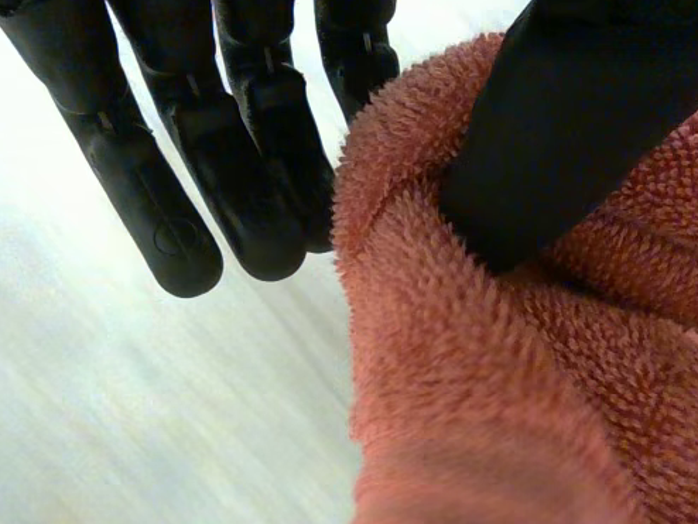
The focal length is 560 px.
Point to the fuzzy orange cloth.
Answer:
(560, 410)

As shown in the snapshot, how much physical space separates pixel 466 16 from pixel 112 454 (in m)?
0.71

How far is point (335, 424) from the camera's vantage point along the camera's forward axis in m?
0.49

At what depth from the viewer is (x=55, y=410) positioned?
458mm

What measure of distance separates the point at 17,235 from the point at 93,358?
0.15 meters

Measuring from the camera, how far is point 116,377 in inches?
18.89

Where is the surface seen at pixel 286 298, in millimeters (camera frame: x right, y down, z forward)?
(-62, 36, 543)

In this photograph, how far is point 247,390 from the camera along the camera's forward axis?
1.619ft

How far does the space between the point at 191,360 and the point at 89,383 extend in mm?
88

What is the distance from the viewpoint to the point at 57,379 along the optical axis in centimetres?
47.1

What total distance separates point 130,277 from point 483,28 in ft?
1.92

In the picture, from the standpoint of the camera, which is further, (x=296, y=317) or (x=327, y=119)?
(x=327, y=119)

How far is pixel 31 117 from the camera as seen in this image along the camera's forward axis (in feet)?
1.95

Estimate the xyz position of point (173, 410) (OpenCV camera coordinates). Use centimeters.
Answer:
(-15.4, 13.0, 47.5)

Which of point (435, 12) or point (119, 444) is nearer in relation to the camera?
point (119, 444)

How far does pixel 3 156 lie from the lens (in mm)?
566

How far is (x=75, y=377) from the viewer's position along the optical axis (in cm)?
47.4

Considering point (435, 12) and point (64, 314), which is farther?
point (435, 12)
